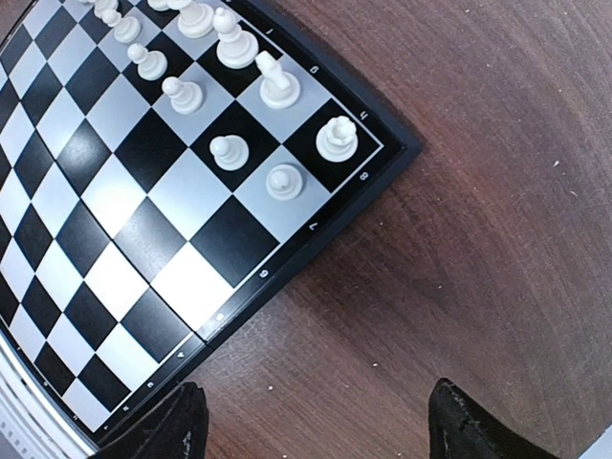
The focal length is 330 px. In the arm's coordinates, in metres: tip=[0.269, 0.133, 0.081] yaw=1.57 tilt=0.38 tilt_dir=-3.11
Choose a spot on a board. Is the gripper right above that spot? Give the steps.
Board: pixel (141, 251)
Spot straight below the gripper: (317, 327)
Error right in the picture ≈ -0.087 m
Error up in the picture ≈ 0.043 m
Picture right, in the arm's axes = (cos(yaw), sin(yaw)) = (cos(1.57), sin(1.57)) = (0.001, 1.000)
Picture up, in the arm's axes = (-sin(yaw), cos(yaw)) = (-1.000, 0.001)
Move = error right × picture right + error up × picture up = -0.087 × (0.001, 1.000) + 0.043 × (-1.000, 0.001) = (-0.043, -0.087) m
New position = tip + move = (0.269, 0.133) + (-0.043, -0.087) = (0.226, 0.046) m
Length of the move = √((-0.043)² + (-0.087)²) = 0.097 m
Lined up (within 0.02 m)? 0.097 ≥ 0.02, so no
